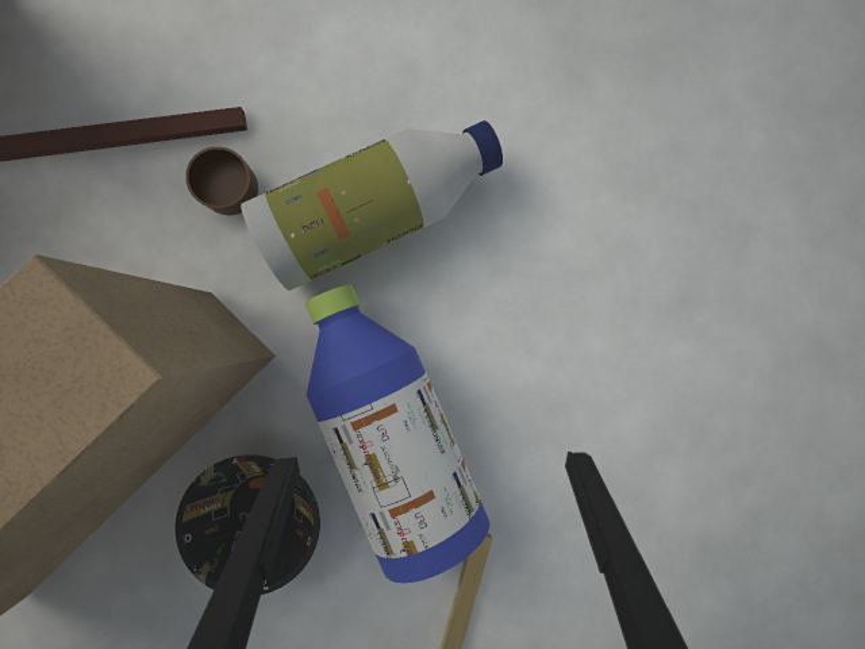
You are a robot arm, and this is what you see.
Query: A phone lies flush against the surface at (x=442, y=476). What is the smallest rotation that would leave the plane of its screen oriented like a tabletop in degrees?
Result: 36°
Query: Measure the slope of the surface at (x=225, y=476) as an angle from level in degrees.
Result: 60°
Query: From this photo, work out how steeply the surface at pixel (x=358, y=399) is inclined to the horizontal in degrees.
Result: 7°
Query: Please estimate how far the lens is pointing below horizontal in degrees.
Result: 85°
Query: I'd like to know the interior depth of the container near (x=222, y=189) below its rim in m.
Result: 0.014 m
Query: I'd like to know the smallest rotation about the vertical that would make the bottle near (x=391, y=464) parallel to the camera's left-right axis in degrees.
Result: 67°
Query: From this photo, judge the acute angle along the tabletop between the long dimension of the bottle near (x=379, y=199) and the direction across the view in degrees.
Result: 26°
